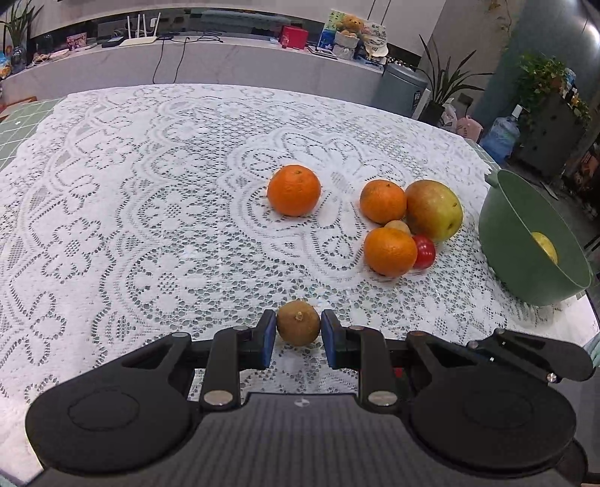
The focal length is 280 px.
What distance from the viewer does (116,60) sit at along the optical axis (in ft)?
3.156

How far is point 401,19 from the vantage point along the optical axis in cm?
127.7

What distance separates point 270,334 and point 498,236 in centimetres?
26.8

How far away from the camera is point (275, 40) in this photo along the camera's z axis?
1308mm

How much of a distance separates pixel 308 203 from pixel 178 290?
0.127 metres

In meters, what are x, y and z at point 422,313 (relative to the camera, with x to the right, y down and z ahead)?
(0.104, 0.054, 0.220)

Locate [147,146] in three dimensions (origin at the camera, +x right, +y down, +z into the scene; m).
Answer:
(-0.178, -0.120, 0.273)

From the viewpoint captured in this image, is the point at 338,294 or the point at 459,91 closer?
the point at 338,294

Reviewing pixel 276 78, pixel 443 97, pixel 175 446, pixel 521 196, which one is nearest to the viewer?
pixel 175 446

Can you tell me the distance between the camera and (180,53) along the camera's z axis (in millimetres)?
1065

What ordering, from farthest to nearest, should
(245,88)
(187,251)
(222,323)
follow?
(245,88) > (187,251) > (222,323)

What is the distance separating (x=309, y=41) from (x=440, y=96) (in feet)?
3.250

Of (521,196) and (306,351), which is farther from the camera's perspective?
(521,196)

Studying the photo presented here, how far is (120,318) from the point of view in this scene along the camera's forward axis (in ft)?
0.507

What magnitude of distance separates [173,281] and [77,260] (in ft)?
0.288

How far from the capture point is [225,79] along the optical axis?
1.256 m

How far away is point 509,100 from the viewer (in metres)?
1.801

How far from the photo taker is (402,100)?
1.311 meters

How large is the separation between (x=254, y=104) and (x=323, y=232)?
276mm

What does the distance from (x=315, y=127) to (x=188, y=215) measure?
0.813ft

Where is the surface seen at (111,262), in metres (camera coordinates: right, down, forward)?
(-0.144, 0.010, 0.178)

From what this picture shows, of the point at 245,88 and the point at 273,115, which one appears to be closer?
the point at 273,115

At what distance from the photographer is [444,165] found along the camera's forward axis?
1.424ft
